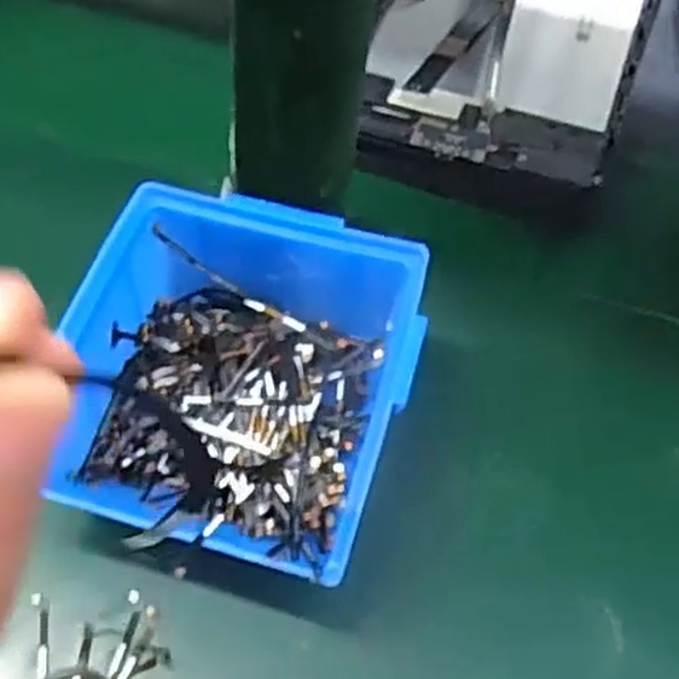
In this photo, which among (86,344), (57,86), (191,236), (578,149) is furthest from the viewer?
(57,86)

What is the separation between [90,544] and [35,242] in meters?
0.19

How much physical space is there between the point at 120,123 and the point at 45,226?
0.09m

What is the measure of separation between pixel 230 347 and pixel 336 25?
130mm

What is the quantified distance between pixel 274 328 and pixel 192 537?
0.348ft

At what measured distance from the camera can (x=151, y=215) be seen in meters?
0.35

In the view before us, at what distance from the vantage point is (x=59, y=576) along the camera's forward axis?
1.047ft

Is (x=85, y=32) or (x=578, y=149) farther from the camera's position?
(x=85, y=32)

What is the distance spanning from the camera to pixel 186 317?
0.38 meters

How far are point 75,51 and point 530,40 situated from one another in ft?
0.88

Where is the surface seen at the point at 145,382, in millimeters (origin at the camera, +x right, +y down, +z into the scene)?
(-82, 18, 355)

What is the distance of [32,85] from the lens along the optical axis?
1.625 feet

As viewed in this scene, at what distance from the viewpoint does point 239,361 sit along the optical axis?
1.157 ft

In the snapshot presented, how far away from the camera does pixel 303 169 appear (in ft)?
1.15

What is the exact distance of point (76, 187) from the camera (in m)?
0.47

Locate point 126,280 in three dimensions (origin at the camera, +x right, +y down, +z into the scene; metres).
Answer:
(-0.086, -0.024, 0.342)

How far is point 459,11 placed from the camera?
50.3cm

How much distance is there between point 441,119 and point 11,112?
0.24 meters

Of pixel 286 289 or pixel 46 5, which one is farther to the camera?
pixel 46 5

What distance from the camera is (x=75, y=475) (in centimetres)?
31.8

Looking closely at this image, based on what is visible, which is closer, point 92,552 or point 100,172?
point 92,552

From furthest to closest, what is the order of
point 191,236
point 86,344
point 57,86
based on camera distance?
point 57,86
point 191,236
point 86,344

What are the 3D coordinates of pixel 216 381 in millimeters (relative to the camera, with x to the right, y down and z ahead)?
(-50, 17, 347)
